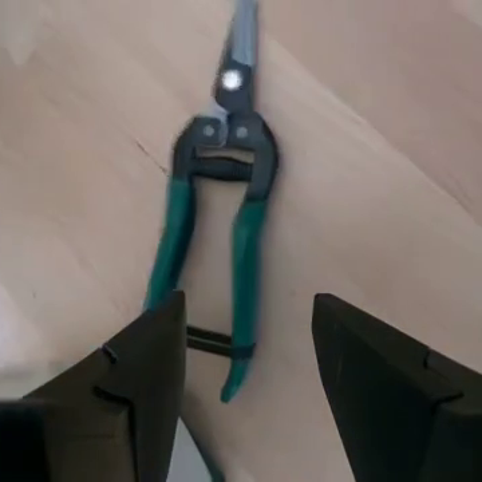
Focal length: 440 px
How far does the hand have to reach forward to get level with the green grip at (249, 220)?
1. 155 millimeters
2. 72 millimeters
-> 2. 72 millimeters
